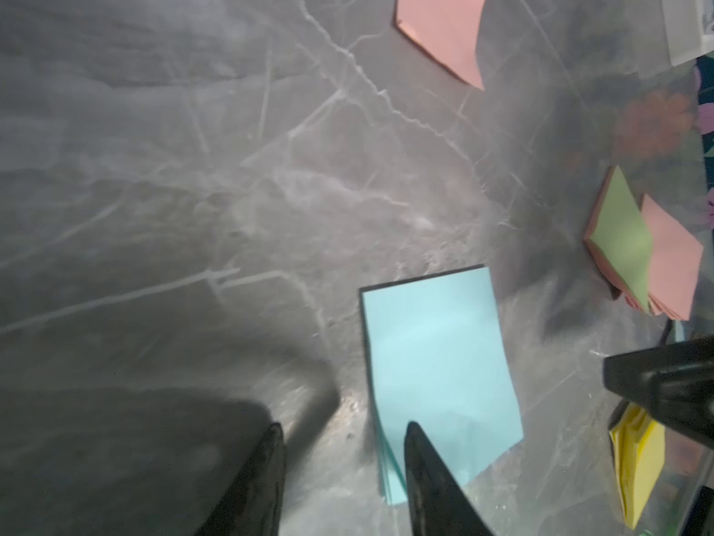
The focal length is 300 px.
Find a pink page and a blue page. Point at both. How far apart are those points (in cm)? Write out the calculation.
Pink page: pixel (676, 260), depth ≈ 27.4 cm
Blue page: pixel (440, 368), depth ≈ 13.2 cm
Gap in the image plane ≈ 26.0 cm
Depth gap = 27.4 − 13.2 = 14.2 cm
Distance = √(gap in the image plane² + depth gap²) = √(26.0² + 14.2²) = 29.6 cm
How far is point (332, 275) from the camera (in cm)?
10.9
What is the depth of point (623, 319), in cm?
23.4
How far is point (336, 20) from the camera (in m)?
0.11
